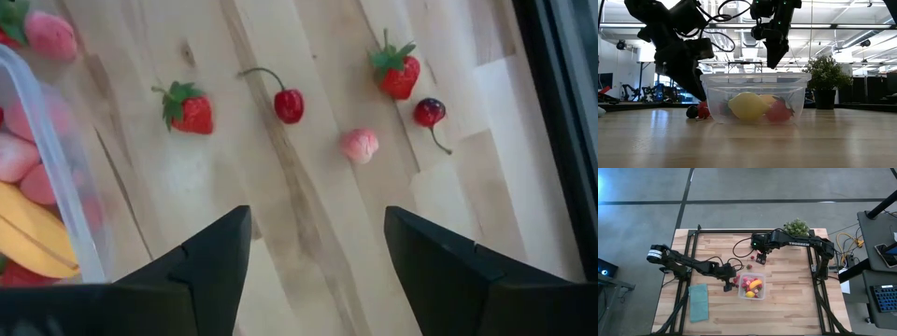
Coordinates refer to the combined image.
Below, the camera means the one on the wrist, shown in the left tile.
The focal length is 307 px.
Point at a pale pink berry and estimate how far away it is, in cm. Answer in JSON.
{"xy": [360, 144], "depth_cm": 23.0}
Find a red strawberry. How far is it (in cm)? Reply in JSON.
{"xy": [191, 111], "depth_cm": 20.7}
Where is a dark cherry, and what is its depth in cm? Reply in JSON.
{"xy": [429, 112], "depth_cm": 24.2}
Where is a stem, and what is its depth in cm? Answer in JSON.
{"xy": [272, 73], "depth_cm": 23.6}
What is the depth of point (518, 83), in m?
0.27
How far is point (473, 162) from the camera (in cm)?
26.8
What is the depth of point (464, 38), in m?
0.26
